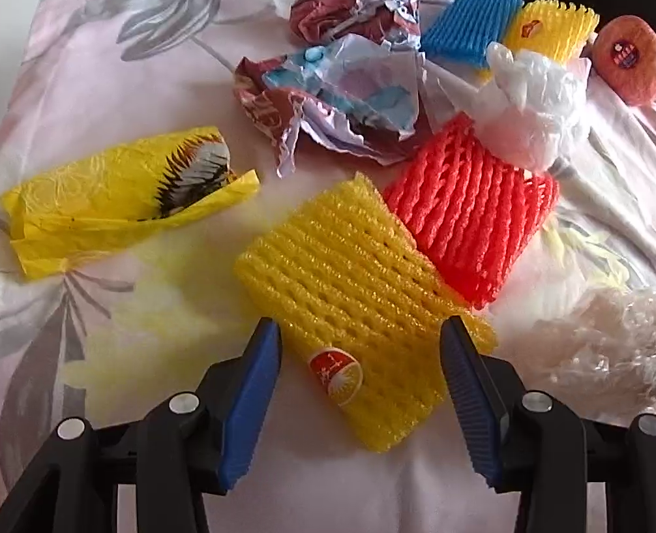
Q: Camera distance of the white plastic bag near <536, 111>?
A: about 14.8cm
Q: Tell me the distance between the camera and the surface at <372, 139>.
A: about 17.0cm
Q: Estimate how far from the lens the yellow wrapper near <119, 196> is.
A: about 12.3cm
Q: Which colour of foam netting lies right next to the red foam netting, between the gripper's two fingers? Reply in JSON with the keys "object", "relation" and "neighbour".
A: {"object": "yellow foam netting", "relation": "next to", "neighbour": "red foam netting"}
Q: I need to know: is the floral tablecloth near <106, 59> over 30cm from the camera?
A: no
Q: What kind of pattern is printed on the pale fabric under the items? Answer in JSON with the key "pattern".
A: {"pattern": "floral"}
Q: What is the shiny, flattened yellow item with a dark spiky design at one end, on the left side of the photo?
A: A crumpled yellow wrapper
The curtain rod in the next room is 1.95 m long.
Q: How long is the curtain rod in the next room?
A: The curtain rod in the next room is 1.95 m long.
